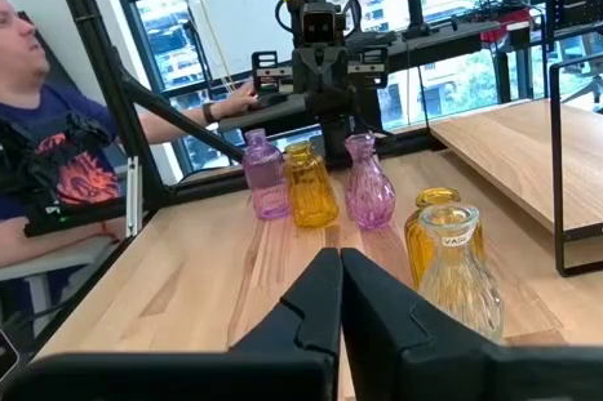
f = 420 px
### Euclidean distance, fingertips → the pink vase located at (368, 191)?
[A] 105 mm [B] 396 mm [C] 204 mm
B

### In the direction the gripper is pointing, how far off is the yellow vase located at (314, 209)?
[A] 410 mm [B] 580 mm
A

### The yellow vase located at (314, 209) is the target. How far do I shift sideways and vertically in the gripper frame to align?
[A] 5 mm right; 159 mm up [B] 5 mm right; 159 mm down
B

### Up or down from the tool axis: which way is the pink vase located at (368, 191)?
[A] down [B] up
A

